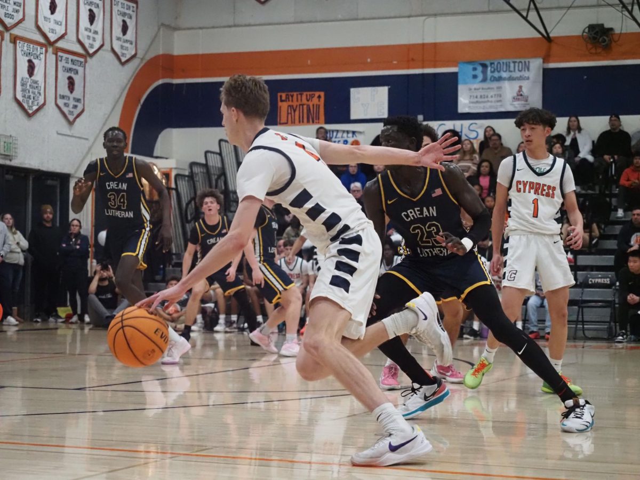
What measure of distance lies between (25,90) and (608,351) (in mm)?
12091

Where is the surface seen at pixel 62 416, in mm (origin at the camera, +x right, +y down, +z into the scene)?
(-1564, 1069, 5367)

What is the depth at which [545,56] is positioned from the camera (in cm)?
1914

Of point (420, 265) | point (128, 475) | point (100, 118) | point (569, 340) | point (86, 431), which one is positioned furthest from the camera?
point (100, 118)

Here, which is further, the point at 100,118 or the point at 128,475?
the point at 100,118

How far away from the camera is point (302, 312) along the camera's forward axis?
15.2 metres

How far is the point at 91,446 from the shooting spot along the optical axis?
4.38 meters

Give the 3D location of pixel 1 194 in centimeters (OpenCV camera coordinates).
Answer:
(-613, -88, 1702)

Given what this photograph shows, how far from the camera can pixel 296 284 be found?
49.8 feet

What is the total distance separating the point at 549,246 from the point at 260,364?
3.50m

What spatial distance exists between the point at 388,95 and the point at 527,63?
3.17 metres

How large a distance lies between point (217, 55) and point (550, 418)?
57.2 feet

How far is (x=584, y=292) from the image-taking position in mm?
14586

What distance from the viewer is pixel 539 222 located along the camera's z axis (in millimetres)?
6719

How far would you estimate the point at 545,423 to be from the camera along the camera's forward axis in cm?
529

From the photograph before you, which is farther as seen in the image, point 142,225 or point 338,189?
point 142,225

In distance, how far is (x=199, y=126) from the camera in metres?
21.7

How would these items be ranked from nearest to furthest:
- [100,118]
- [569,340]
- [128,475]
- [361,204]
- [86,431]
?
[128,475] < [86,431] < [569,340] < [361,204] < [100,118]

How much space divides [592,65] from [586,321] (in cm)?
676

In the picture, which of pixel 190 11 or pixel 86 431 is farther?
pixel 190 11

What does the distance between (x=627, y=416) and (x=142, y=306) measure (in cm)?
326

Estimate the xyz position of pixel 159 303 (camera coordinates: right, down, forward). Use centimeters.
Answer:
(-74, 29, 409)

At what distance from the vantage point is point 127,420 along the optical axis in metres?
5.22
